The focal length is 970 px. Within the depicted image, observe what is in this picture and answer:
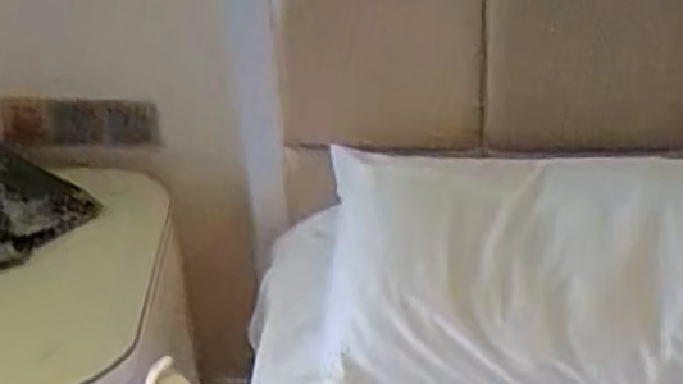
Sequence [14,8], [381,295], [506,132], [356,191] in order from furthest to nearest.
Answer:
[506,132]
[14,8]
[356,191]
[381,295]

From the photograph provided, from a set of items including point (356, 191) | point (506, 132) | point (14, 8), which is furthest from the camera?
point (506, 132)

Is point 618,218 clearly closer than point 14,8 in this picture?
Yes

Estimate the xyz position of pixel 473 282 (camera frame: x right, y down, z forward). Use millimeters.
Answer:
(187, 127, 1373)

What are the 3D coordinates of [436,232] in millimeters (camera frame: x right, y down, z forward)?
(137, 58, 1403)

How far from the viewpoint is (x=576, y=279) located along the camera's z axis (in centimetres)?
130.0

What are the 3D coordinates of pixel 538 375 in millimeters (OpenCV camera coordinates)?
(232, 215, 1144)

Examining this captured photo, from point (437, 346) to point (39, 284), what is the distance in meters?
0.812

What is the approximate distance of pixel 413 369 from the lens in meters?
1.177

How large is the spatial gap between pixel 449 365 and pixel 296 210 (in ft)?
1.711

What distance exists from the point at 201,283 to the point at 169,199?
15.6 cm

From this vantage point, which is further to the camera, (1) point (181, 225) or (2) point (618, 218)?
(1) point (181, 225)

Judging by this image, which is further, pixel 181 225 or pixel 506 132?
pixel 506 132

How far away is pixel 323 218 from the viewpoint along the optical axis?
5.110ft

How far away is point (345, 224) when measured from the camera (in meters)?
1.529

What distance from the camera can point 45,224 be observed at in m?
1.500

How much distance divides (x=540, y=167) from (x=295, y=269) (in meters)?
0.447

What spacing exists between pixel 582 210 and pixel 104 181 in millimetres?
848

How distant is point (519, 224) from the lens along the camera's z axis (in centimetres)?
135.3

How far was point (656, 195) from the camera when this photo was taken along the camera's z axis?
1299 mm

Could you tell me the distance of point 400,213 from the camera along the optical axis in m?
1.428

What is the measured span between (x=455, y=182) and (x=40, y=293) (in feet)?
2.483

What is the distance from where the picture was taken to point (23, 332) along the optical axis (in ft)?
5.479
